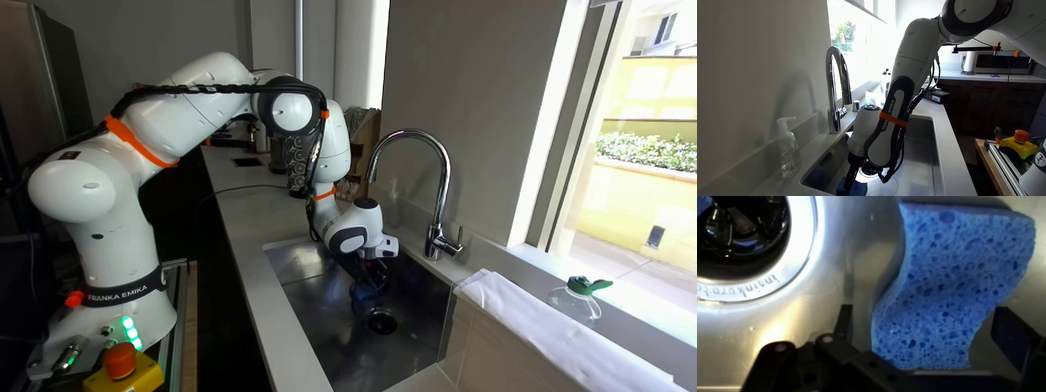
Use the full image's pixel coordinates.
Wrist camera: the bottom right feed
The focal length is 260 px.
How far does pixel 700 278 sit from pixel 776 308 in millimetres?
48

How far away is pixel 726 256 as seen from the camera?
17.5 cm

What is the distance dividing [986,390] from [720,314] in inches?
6.43

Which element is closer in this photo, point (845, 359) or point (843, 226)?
point (845, 359)

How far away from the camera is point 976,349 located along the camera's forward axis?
0.700 ft

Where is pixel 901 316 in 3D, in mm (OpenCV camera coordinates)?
(18, 14, 159)

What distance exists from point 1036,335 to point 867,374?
0.296ft

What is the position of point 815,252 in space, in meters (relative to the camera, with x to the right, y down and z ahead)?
(-0.033, -0.025, 0.154)

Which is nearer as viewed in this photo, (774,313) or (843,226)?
(843,226)

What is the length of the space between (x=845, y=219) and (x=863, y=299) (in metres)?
0.056

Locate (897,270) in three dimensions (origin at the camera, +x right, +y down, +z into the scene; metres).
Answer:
(0.017, -0.015, 0.165)

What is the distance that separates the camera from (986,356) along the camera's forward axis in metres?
0.219

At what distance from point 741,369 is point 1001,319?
183 millimetres

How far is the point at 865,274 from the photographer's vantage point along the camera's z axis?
165mm

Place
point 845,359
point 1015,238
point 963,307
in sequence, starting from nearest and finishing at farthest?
point 845,359, point 1015,238, point 963,307

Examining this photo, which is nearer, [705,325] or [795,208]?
[795,208]

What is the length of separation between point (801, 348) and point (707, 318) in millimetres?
96

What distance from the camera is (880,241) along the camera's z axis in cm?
15.3

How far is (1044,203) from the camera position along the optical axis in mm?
145

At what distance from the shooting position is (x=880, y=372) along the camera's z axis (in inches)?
3.45

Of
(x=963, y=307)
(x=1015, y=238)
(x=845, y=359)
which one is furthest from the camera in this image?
(x=963, y=307)

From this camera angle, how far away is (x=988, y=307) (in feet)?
0.526

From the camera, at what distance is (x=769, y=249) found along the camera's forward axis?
6.94 inches
